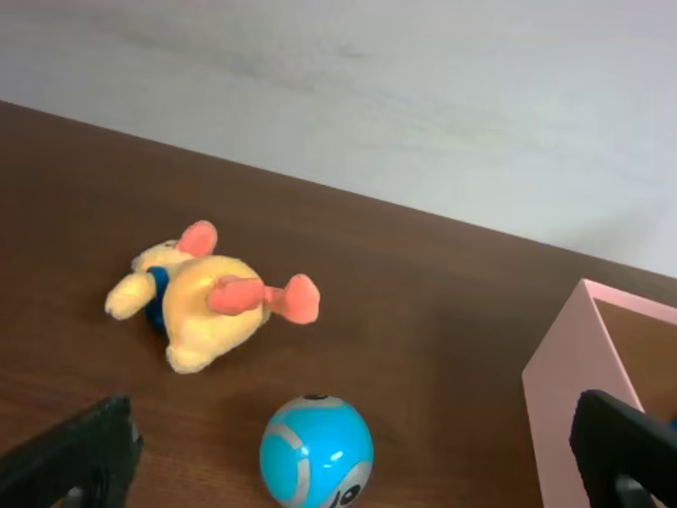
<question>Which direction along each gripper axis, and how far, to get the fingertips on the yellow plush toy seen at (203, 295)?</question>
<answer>Left 9.5 cm; down 7.1 cm; forward 16.7 cm.</answer>
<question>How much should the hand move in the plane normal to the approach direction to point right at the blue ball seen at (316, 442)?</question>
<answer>Left 2.0 cm; down 10.2 cm.</answer>
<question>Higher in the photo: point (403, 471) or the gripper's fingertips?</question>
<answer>The gripper's fingertips.</answer>
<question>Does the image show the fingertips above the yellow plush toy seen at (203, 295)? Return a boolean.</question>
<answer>False.</answer>
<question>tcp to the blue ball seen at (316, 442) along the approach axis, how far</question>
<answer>8.4 cm.</answer>
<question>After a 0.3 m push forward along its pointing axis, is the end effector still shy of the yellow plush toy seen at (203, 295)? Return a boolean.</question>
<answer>False</answer>
